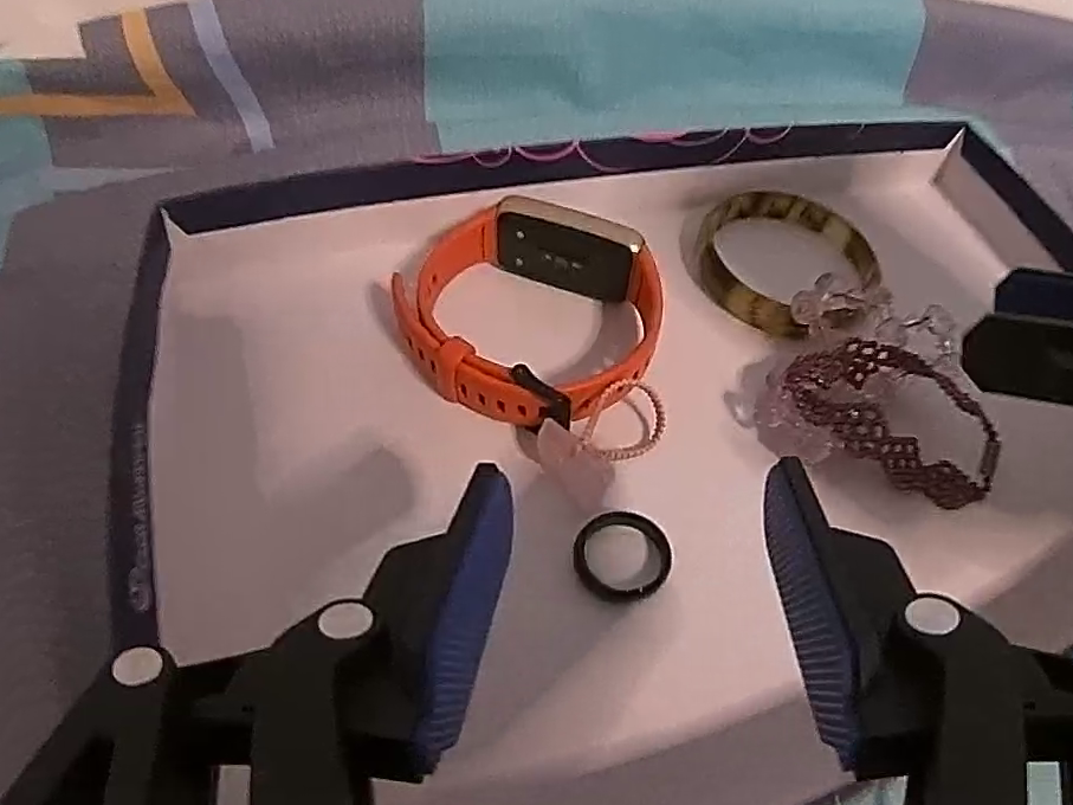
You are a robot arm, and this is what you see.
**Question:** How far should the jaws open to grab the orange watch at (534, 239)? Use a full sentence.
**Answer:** A gripper closing on the orange watch at (534, 239) needs an opening of about 68mm.

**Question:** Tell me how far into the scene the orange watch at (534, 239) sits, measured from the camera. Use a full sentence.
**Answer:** The orange watch at (534, 239) has a depth from the camera of 203mm.

